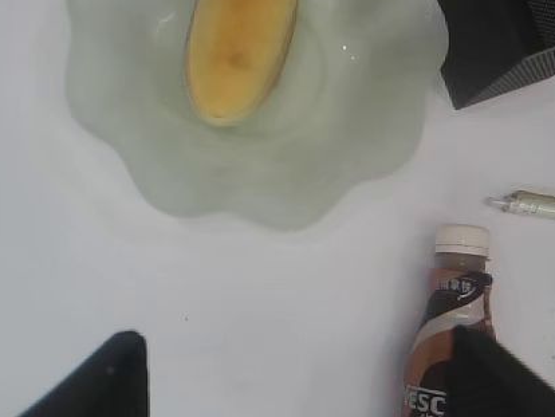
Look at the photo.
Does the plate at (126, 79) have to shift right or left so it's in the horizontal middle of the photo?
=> right
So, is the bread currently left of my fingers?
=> yep
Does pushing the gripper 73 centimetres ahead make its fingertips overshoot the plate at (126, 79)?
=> yep
